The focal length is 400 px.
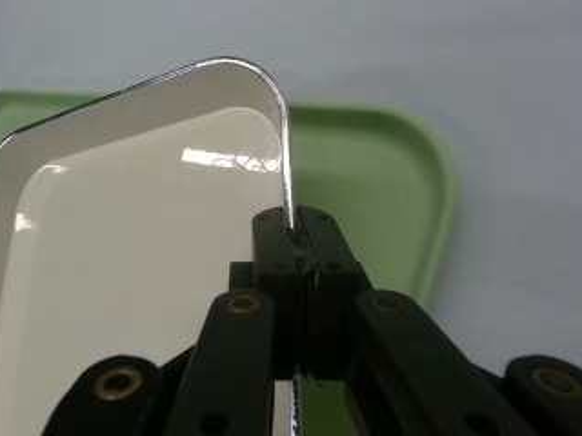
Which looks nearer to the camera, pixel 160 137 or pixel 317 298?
pixel 317 298

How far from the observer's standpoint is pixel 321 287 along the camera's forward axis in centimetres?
7.7

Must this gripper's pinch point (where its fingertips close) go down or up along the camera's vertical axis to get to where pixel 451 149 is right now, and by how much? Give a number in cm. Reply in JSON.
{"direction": "up", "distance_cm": 3.0}

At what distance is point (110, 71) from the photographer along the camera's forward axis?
25.7cm

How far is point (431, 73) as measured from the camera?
0.510ft

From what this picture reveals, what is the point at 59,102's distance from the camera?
0.261 meters

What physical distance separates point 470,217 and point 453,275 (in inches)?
0.76

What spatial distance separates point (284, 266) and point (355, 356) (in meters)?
0.022

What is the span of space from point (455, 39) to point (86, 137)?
169 millimetres

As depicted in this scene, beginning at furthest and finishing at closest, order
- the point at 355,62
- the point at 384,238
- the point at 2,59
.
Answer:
1. the point at 2,59
2. the point at 355,62
3. the point at 384,238

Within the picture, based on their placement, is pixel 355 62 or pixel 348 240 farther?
pixel 355 62

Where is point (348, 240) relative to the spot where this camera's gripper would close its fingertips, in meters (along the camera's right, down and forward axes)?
(0.021, 0.002, 0.030)

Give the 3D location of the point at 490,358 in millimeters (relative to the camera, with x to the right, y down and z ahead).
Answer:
(55, 39, 115)

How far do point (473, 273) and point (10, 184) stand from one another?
0.217 metres

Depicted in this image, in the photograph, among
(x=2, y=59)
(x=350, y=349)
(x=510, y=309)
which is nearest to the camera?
(x=350, y=349)

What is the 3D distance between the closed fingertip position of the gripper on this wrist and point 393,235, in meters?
0.043

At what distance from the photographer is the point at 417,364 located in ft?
0.188

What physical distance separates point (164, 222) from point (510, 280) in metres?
0.125

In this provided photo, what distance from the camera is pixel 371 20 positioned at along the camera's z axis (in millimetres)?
176

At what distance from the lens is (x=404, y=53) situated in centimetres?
16.3

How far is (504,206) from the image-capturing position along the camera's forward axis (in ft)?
0.415

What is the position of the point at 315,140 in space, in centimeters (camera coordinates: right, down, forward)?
(1.0, -3.1, 16.1)

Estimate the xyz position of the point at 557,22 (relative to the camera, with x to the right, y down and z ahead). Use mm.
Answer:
(90, -66, 142)

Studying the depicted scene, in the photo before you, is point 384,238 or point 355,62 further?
point 355,62

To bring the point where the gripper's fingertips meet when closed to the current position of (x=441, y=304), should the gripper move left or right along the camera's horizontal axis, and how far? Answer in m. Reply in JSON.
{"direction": "right", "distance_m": 0.047}

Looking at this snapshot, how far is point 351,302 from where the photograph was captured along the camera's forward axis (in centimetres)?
7.6

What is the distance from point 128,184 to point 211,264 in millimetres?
66
